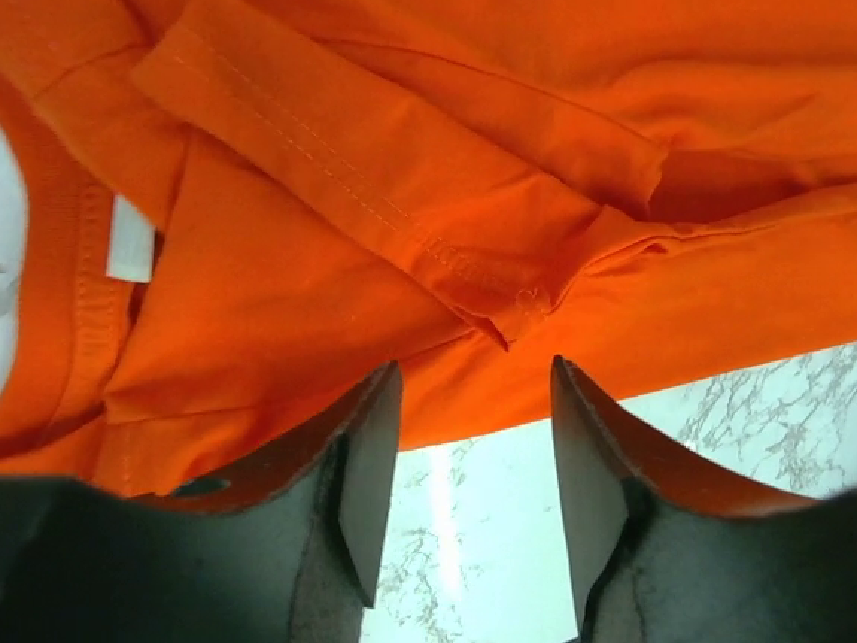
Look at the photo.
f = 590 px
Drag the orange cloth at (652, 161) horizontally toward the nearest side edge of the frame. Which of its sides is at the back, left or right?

Left.

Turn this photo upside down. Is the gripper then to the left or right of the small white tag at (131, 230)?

Left.

